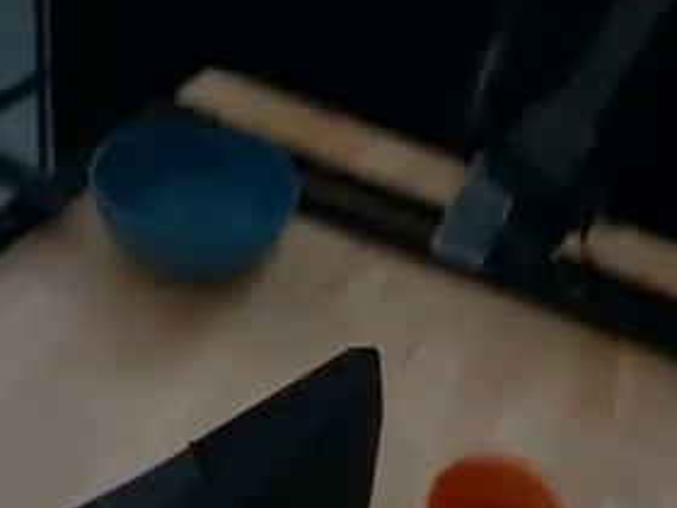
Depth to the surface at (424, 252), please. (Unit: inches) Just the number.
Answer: 27.8
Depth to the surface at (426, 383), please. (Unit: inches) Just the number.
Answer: 23.3
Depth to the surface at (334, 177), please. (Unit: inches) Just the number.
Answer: 30.1
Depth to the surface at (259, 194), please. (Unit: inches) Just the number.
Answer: 26.4
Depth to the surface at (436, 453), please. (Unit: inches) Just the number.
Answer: 21.4
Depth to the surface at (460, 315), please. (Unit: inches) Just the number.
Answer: 25.9
